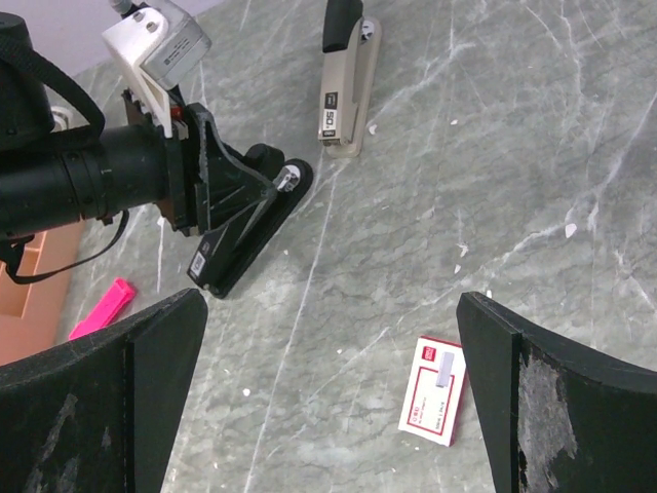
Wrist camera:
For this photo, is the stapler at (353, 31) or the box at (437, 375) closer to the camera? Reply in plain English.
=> The box is closest.
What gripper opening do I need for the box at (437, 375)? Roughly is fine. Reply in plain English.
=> 4 cm
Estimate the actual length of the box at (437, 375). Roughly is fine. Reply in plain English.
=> I'd put the box at (437, 375) at 7 cm.
